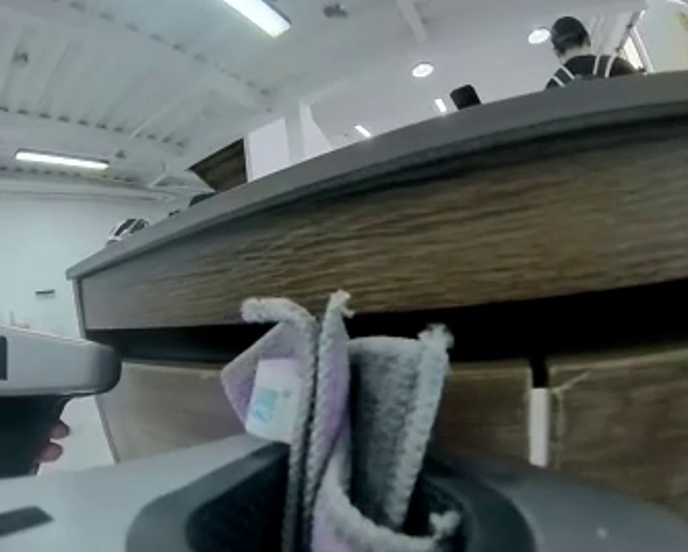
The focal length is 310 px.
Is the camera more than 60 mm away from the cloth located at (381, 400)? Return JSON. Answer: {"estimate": true}
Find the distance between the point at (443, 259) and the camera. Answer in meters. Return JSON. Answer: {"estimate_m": 0.110}
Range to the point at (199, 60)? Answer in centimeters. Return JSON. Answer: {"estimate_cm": 242.1}
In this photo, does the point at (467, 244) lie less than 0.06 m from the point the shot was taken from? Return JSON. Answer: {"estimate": false}
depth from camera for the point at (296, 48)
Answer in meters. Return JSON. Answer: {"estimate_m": 2.564}
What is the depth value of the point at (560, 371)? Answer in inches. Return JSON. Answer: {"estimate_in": 3.9}
